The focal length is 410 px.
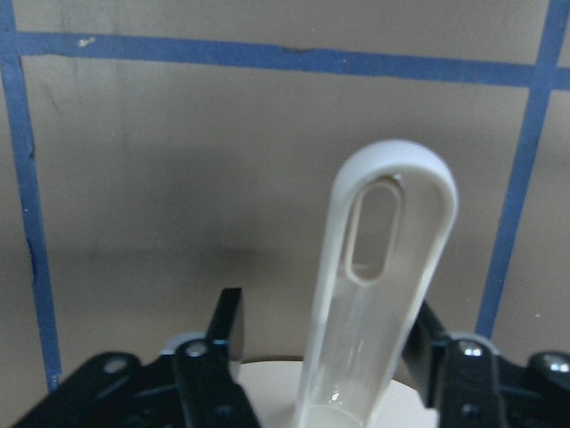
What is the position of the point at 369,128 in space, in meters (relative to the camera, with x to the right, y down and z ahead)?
(0.037, -0.039, 0.189)

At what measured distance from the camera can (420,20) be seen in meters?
0.177

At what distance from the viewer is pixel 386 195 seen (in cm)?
19.7

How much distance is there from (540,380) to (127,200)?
177 millimetres

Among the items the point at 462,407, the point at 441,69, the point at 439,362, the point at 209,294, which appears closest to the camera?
the point at 462,407

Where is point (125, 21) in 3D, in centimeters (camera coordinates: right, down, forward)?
(-7.1, -8.3, 17.7)

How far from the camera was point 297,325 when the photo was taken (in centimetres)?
21.7

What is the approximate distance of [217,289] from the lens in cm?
21.1

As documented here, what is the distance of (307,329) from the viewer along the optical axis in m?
0.218

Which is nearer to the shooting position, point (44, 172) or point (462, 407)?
point (462, 407)

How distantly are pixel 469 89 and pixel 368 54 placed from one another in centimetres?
4.8

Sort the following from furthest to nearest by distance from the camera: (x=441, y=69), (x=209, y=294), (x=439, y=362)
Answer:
(x=209, y=294) > (x=441, y=69) > (x=439, y=362)

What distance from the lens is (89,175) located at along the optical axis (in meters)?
0.196

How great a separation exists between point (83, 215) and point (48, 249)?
0.027 m

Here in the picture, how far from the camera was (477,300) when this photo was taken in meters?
0.212

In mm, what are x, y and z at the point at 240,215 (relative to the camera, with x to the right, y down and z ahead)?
(-23, 1, 201)

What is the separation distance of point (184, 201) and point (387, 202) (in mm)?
98

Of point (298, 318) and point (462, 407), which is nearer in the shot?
point (462, 407)

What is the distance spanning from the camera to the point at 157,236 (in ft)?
0.669

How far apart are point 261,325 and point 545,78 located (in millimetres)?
178

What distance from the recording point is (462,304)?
0.698ft

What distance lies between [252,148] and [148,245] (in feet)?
0.235
